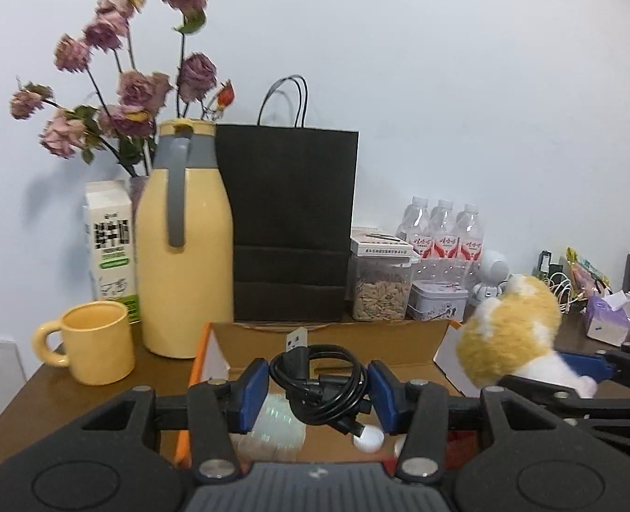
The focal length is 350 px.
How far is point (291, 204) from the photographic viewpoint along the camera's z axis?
0.557 meters

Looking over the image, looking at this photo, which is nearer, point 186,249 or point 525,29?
point 186,249

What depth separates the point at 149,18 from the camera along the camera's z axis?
1.729ft

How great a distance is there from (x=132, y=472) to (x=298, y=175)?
527 mm

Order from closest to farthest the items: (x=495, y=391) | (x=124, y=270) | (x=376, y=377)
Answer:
(x=495, y=391) < (x=376, y=377) < (x=124, y=270)

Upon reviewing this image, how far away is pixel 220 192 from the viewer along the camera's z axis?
43.7 cm

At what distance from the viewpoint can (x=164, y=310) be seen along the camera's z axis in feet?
1.347

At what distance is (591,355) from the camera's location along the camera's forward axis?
0.162m

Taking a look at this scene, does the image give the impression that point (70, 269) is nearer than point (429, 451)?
No

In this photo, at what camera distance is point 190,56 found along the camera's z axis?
1.347 feet

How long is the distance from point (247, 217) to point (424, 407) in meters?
0.504

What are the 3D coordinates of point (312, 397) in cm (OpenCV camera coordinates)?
(-0.1, 5.6, 12.9)

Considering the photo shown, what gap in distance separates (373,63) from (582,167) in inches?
25.81

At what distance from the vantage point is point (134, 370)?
385 millimetres

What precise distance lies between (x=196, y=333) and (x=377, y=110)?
529mm

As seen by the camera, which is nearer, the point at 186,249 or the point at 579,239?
the point at 186,249

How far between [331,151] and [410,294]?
30.6 centimetres

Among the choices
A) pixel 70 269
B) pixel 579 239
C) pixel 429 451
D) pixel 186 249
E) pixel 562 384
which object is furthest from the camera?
pixel 579 239

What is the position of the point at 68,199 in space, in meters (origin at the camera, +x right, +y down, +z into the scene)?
(-0.518, -0.129, 0.589)

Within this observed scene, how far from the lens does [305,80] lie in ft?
2.011

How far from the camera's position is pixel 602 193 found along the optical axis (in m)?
0.767

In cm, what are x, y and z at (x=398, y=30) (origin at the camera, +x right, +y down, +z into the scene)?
(17.3, -48.1, 60.7)

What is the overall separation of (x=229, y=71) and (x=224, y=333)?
19.31 inches
